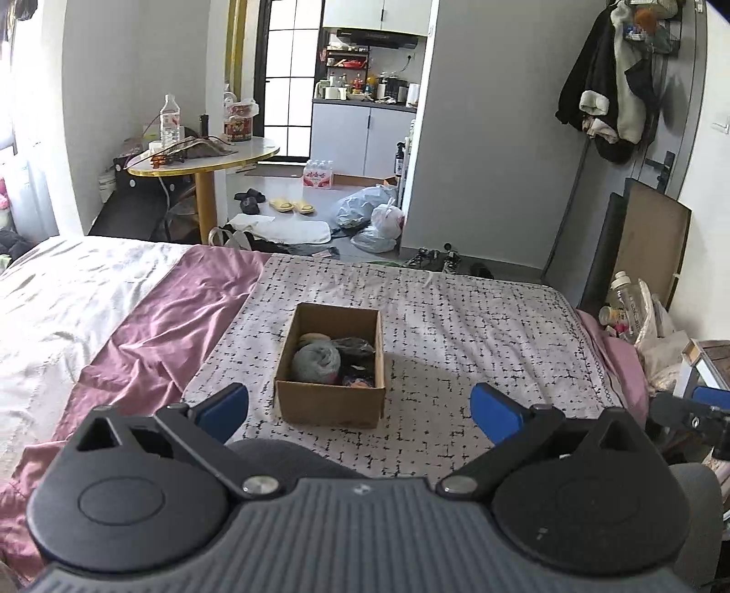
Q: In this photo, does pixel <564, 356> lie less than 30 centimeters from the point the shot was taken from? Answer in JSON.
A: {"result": false}
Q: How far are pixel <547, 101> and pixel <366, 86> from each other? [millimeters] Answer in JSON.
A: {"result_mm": 1829}
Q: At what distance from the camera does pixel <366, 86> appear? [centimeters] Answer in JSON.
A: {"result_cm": 259.3}
